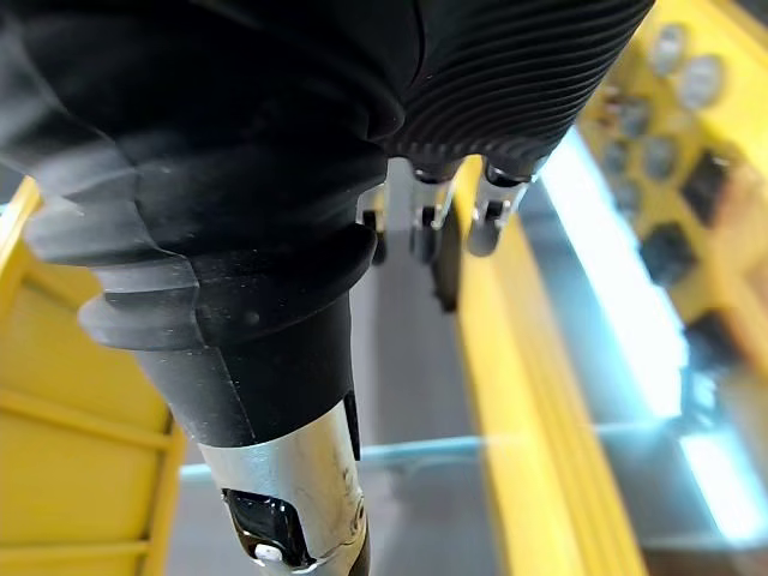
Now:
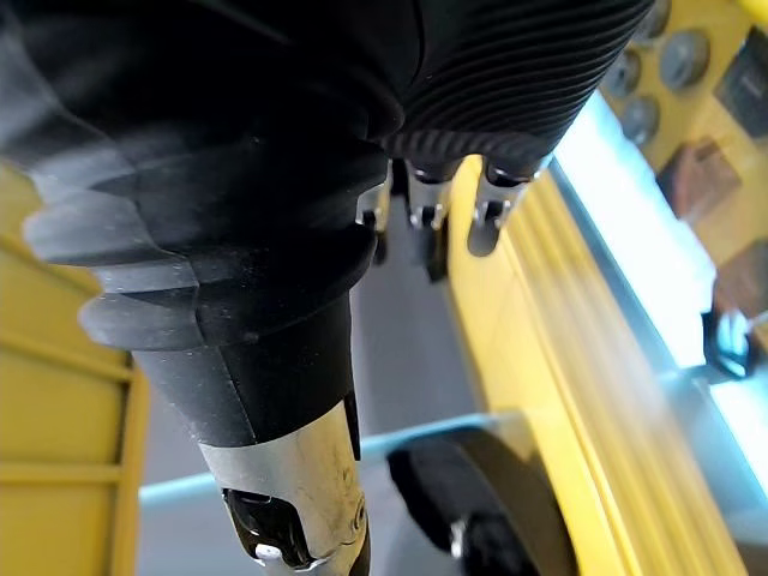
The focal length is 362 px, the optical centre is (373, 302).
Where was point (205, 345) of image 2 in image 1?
on the gripper
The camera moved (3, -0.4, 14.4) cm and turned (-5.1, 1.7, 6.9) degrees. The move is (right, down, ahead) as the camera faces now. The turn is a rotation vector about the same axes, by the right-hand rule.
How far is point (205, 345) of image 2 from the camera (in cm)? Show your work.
In image 1: it moves with the camera, so can't triangulate
Depth by eye ~ 7.0 cm
